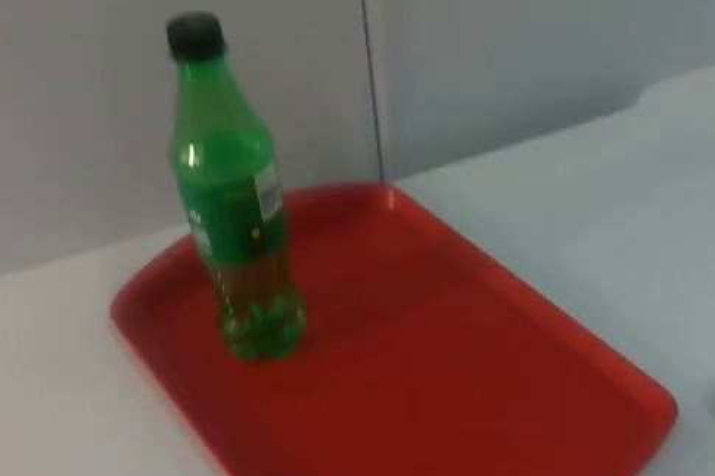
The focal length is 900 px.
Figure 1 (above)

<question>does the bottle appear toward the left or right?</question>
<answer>Left.</answer>
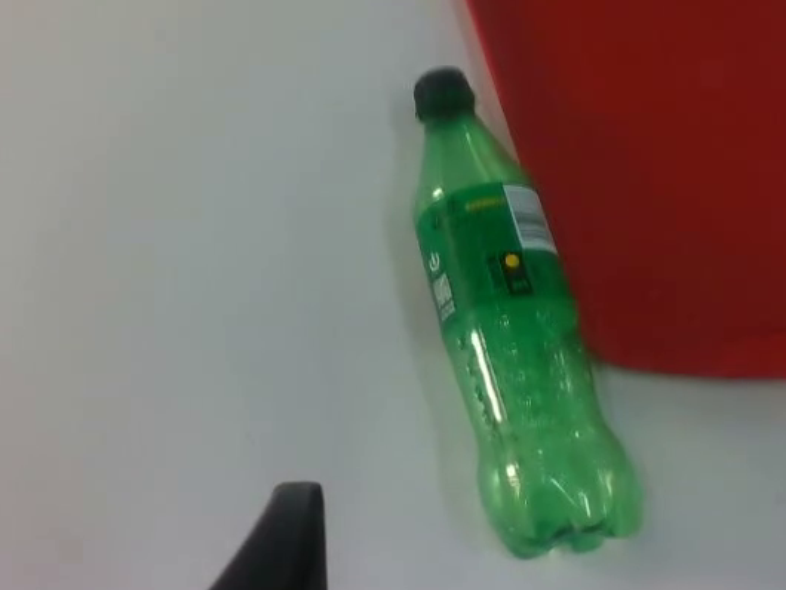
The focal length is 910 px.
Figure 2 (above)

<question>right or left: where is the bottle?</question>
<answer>Right.</answer>
